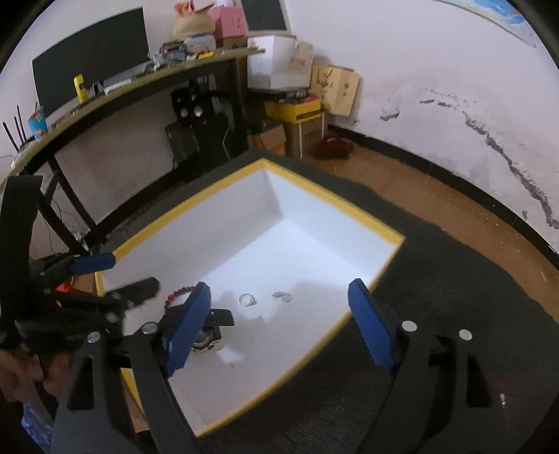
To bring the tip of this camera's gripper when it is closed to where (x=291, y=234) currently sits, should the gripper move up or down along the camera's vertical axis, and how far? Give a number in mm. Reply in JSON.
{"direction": "up", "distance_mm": 27}

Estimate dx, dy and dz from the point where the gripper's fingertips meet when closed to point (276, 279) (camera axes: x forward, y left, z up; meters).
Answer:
(0.173, 0.008, -0.037)

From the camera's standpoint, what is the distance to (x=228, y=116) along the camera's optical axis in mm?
969

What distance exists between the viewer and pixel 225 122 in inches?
37.50

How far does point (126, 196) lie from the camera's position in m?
1.058

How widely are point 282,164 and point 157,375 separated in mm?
525

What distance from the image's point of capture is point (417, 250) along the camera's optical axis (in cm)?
31.7

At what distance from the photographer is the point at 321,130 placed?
1359 millimetres

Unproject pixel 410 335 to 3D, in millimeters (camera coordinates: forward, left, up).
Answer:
(64, -50, -41)

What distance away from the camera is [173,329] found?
7.0 cm

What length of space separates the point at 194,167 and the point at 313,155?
78.7cm

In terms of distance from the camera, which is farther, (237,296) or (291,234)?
(291,234)

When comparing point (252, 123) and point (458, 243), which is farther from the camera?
point (252, 123)

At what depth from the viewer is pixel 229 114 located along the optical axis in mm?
974

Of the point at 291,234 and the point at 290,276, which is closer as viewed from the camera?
the point at 290,276

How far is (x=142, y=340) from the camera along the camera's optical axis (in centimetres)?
6.0

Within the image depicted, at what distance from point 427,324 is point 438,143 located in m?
1.339

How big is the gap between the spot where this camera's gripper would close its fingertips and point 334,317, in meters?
0.165

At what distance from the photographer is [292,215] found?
356mm

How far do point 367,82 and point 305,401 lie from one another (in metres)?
1.614

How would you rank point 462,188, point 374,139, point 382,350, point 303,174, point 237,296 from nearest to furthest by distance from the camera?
1. point 382,350
2. point 237,296
3. point 303,174
4. point 462,188
5. point 374,139

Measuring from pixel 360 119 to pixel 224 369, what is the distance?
64.35 inches

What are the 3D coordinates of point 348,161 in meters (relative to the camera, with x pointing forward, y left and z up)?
(1.339, -0.446, 0.455)

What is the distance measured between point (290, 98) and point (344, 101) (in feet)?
1.442

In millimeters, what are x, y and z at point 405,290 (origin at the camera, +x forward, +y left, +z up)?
(273, -186, -93)

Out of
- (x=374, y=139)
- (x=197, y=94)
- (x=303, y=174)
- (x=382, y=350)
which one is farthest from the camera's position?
(x=374, y=139)

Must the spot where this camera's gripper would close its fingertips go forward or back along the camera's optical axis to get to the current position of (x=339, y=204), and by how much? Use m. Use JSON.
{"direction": "forward", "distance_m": 0.128}
